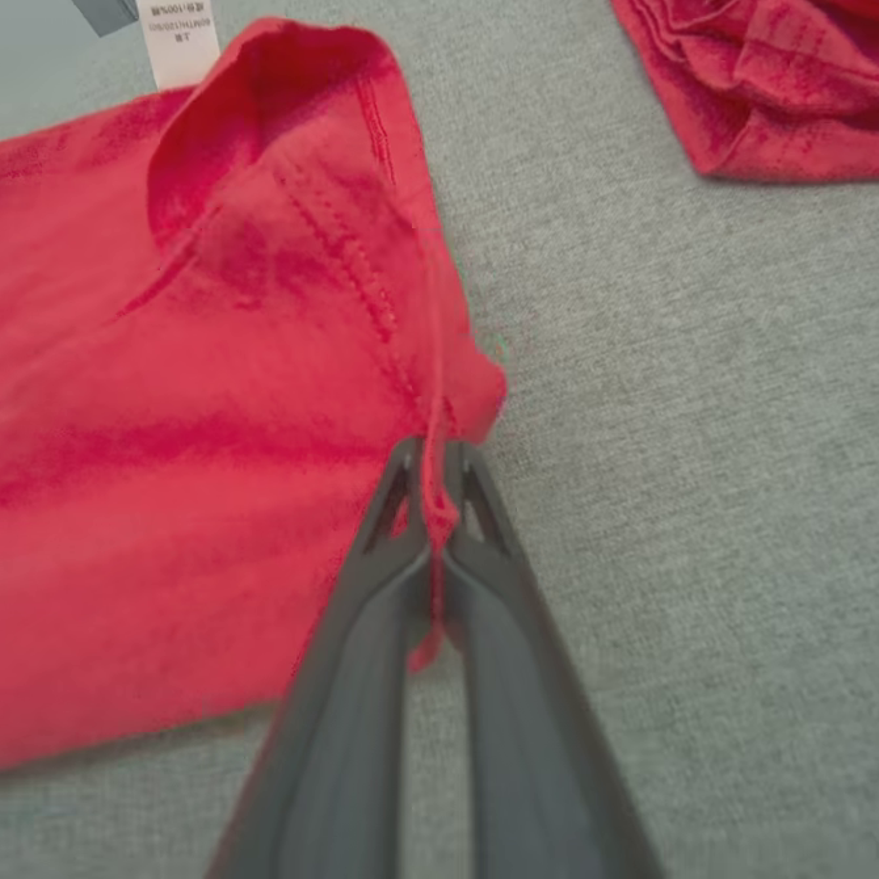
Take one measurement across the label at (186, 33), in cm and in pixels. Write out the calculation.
Actual span: about 2.4 cm
Edge pixels: (146, 42), (214, 28)
Apparent span = sqrt((214 - 146)^2 + (42 - 28)^2) = 69 px
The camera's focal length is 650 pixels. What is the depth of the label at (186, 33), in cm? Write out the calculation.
Distance = focal length * actual span / apparent span = 650 * 2.4 / 69 = 22.6 cm
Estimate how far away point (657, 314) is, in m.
0.156
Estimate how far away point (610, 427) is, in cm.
14.6
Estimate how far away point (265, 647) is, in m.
0.134
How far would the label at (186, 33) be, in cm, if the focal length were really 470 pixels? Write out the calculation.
Distance = focal length * actual span / apparent span = 470 * 2.4 / 69 = 16.3 cm
